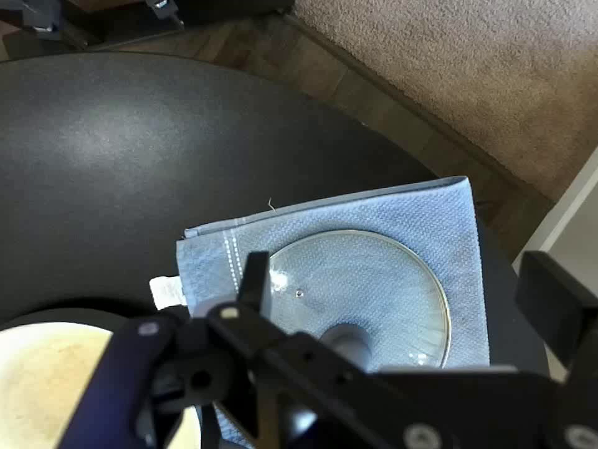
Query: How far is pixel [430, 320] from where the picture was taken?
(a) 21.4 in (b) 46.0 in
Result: a
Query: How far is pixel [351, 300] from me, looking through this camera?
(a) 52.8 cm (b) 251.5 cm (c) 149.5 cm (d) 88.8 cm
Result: a
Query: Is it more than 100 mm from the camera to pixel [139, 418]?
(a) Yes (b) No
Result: b
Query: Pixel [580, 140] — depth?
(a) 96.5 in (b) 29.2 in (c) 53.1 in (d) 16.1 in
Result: c
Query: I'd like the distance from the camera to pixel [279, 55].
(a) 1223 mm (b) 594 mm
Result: a
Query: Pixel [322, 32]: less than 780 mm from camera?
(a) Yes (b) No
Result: b
